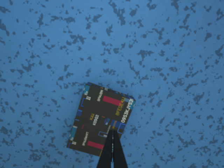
Question: Depth estimate for the point at [154, 116], please.
Answer: The point at [154, 116] sits about 20.3 centimetres away.

Question: Depth estimate for the box at [99, 118], please.
Answer: The box at [99, 118] sits about 17.6 centimetres away.

Question: Depth estimate for the point at [108, 93], please.
Answer: The point at [108, 93] sits about 16.7 centimetres away.

Question: Depth estimate for the point at [59, 41], please.
Answer: The point at [59, 41] sits about 17.3 centimetres away.

